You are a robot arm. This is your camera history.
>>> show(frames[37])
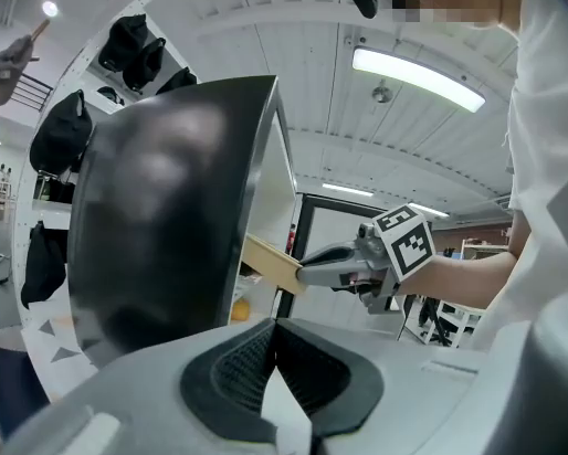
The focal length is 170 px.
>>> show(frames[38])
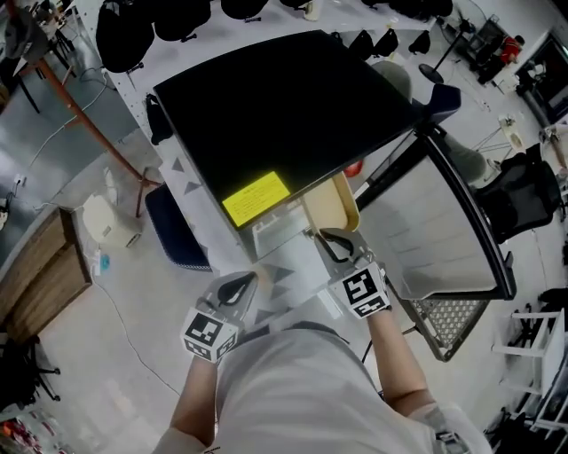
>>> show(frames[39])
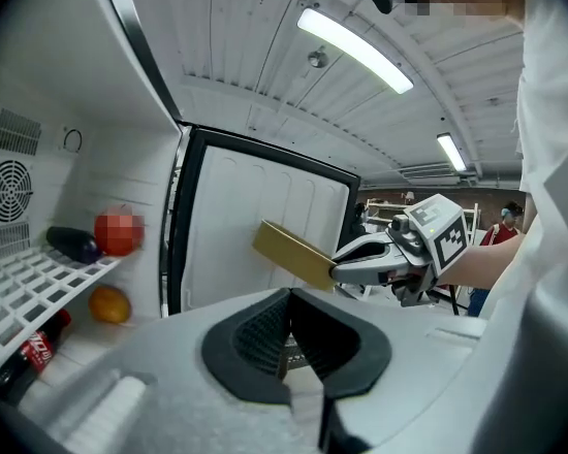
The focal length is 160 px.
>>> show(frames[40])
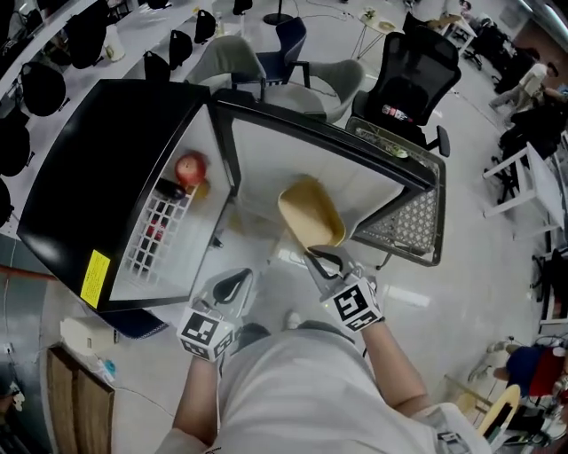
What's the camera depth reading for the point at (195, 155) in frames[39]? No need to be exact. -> Approx. 256mm.
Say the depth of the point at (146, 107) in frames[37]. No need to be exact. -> Approx. 141mm.
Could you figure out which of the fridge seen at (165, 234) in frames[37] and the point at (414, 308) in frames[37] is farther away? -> The point at (414, 308) in frames[37].
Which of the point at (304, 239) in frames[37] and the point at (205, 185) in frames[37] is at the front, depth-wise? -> The point at (205, 185) in frames[37].
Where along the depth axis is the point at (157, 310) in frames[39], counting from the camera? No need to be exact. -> Approx. 277mm.
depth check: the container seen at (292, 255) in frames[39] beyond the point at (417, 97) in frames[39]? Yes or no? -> No.
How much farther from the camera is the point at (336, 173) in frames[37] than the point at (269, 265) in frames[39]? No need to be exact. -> 3666mm.
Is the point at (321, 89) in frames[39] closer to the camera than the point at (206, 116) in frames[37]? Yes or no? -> No.
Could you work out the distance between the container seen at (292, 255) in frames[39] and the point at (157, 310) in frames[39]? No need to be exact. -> Approx. 335mm.
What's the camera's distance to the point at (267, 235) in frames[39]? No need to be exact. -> Approx. 230mm.
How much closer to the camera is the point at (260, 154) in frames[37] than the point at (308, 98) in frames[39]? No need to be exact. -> 1831mm.
